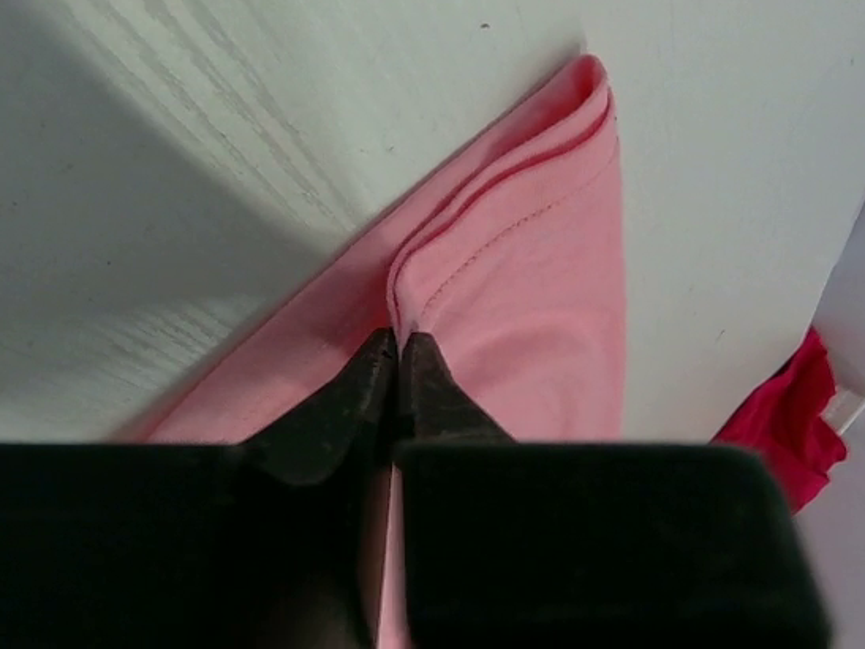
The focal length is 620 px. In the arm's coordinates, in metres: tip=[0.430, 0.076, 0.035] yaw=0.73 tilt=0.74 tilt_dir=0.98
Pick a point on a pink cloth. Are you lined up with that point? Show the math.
Pink cloth: at (497, 260)
Going straight down, the gripper lands at: (369, 315)
Error right in the image: about 0.040 m
Error up in the image: about 0.000 m
Image right, in the arm's axes = (cos(yaw), sin(yaw)) = (cos(0.73), sin(0.73)) = (0.745, 0.667)
Image up, in the arm's axes = (-sin(yaw), cos(yaw)) = (-0.667, 0.745)
Move = error right * image right + error up * image up = 0.040 * (0.745, 0.667) + 0.000 * (-0.667, 0.745) = (0.030, 0.027) m
Goal = tip + move = (0.430, 0.076) + (0.030, 0.027) = (0.460, 0.103) m
Distance to move = sqrt(0.030^2 + 0.027^2) = 0.040 m
Lined up (within 0.02 m)? 0.040 >= 0.02, so no
